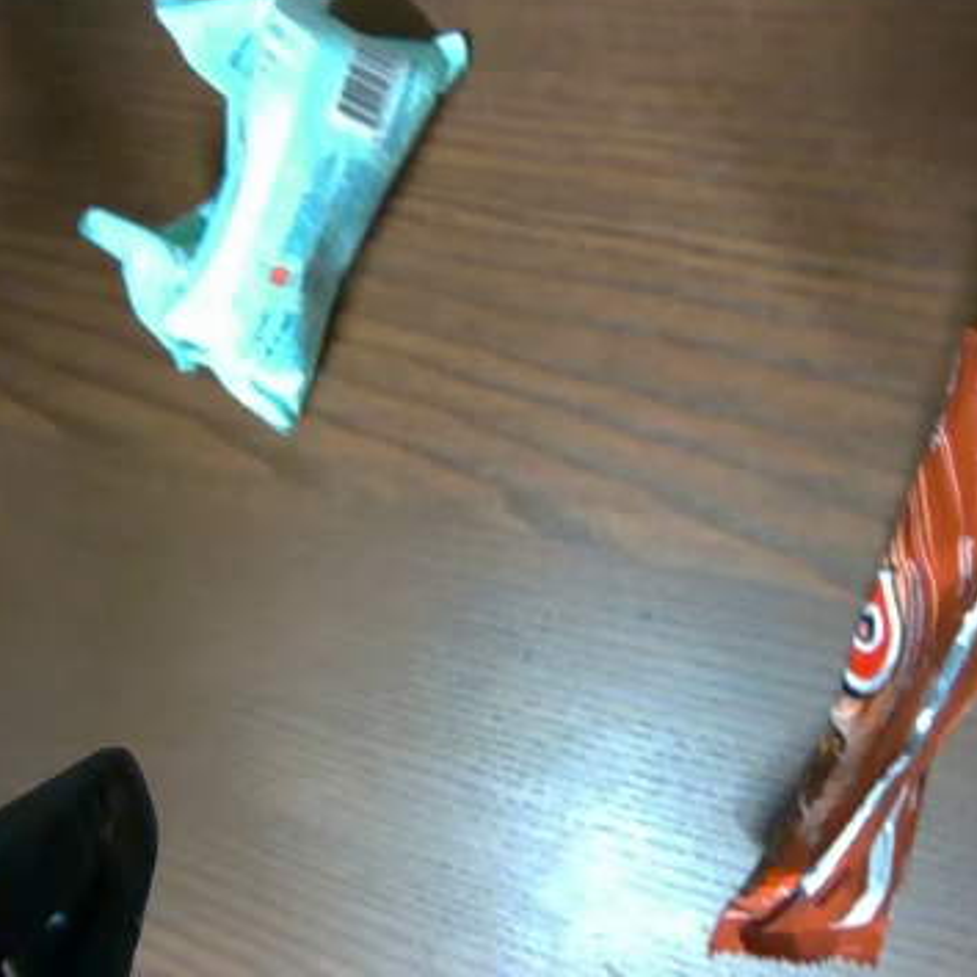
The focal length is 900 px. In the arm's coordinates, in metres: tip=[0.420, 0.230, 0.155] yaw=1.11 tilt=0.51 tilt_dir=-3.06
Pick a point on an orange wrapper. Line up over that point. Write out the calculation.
Orange wrapper: pixel (961, 580)
Going straight down, the gripper lands at: (740, 606)
Error right in the image ≈ 0.053 m
Error up in the image ≈ 0.012 m
Image right, in the arm's axes = (cos(yaw), sin(yaw)) = (cos(1.11), sin(1.11)) = (0.445, 0.896)
Image up, in the arm's axes = (-sin(yaw), cos(yaw)) = (-0.896, 0.445)
Move = error right × image right + error up × image up = 0.053 × (0.445, 0.896) + 0.012 × (-0.896, 0.445) = (0.013, 0.053) m
Goal = tip + move = (0.420, 0.230) + (0.013, 0.053) = (0.433, 0.283) m
Length of the move = √(0.013² + 0.053²) = 0.055 m
Lined up to begin with (within 0.02 m)? 0.055 ≥ 0.02, so no
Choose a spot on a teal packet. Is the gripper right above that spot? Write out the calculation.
Teal packet: pixel (329, 92)
Going straight down, the gripper lands at: (740, 606)
Error right in the image ≈ -0.105 m
Error up in the image ≈ 0.138 m
Image right, in the arm's axes = (cos(yaw), sin(yaw)) = (cos(1.11), sin(1.11)) = (0.445, 0.896)
Image up, in the arm's axes = (-sin(yaw), cos(yaw)) = (-0.896, 0.445)
Move = error right × image right + error up × image up = -0.105 × (0.445, 0.896) + 0.138 × (-0.896, 0.445) = (-0.170, -0.033) m
Goal = tip + move = (0.420, 0.230) + (-0.170, -0.033) = (0.250, 0.197) m
Length of the move = √((-0.170)² + (-0.033)²) = 0.173 m
Lined up (within 0.02 m)? 0.173 ≥ 0.02, so no
